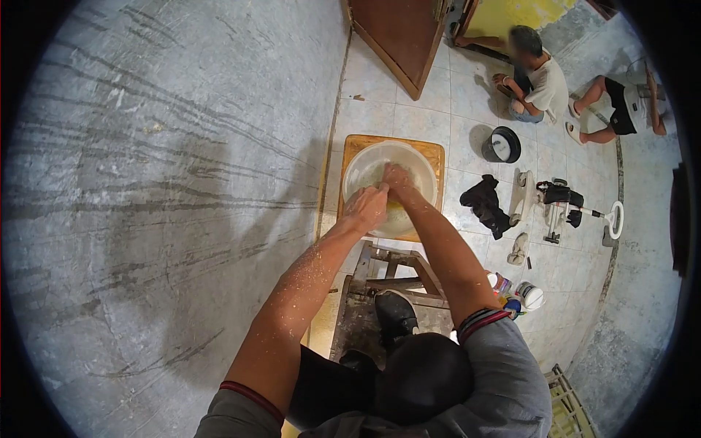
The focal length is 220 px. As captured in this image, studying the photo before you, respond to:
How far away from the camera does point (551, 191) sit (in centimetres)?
93.6

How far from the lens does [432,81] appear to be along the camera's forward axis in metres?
1.254

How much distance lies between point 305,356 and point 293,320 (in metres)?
0.257

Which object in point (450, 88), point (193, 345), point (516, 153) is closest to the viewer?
point (193, 345)

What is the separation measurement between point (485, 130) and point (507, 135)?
0.611ft

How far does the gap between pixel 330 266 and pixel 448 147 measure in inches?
51.26

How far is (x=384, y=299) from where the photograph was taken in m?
0.594

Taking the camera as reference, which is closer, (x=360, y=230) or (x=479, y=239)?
(x=360, y=230)

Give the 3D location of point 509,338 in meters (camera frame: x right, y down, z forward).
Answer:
(0.214, 0.155, 0.203)

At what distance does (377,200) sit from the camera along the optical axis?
17.61 inches

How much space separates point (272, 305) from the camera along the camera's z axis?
0.276 m

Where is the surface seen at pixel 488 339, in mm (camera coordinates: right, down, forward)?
(182, 153, 213)

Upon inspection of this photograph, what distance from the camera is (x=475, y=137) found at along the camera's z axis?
49.83 inches

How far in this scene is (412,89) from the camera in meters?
1.209

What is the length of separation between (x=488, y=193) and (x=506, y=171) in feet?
0.814

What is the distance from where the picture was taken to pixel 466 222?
1328mm

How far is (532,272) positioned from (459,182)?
93.8 cm

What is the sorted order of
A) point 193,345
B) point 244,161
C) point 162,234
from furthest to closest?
point 244,161
point 193,345
point 162,234

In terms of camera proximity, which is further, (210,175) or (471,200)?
(471,200)

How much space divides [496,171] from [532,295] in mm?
911

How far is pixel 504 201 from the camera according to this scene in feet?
4.076

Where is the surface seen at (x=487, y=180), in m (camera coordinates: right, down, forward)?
(0.940, -0.261, 1.255)
